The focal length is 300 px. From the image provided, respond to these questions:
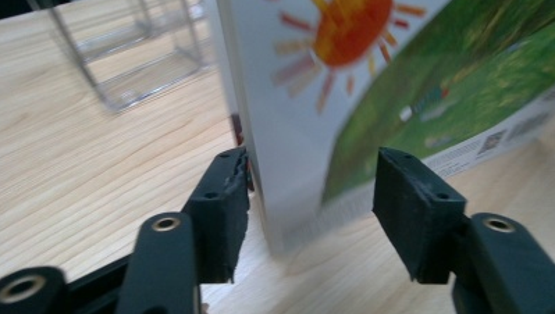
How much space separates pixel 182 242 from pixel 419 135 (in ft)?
0.353

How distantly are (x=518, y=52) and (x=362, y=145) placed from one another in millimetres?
83

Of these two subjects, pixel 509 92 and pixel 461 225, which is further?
pixel 509 92

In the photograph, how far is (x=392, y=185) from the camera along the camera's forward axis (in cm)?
8.5

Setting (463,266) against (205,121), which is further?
(205,121)

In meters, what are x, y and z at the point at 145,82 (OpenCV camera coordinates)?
(-0.110, -0.062, 0.253)

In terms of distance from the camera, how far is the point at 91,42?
1.021 ft

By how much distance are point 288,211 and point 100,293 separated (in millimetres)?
80

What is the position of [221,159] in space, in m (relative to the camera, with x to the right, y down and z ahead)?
(-0.017, 0.001, 0.093)

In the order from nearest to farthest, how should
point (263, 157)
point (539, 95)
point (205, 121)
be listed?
1. point (263, 157)
2. point (539, 95)
3. point (205, 121)

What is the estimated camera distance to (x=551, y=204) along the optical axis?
15.4 cm

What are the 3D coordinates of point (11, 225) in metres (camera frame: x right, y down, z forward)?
(-0.144, 0.037, 0.166)

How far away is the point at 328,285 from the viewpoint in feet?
0.442

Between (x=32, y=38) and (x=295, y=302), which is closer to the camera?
(x=295, y=302)

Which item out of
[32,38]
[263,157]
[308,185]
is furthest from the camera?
[32,38]

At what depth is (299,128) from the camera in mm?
108

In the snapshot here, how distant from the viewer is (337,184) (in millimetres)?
131

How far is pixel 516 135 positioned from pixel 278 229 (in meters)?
0.153

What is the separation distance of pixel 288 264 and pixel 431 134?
0.291 ft

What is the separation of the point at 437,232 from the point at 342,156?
0.060 m

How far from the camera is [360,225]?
6.05 inches

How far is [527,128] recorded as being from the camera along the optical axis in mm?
175

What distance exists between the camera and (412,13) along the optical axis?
98 mm
